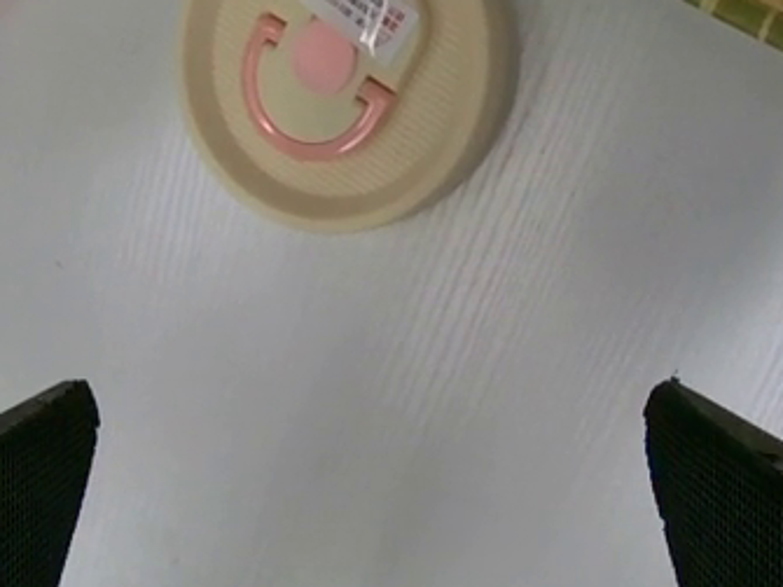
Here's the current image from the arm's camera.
what depth is the pink handle at 375,97 at
(1) 16.4 centimeters (2) 29.5 centimeters
2
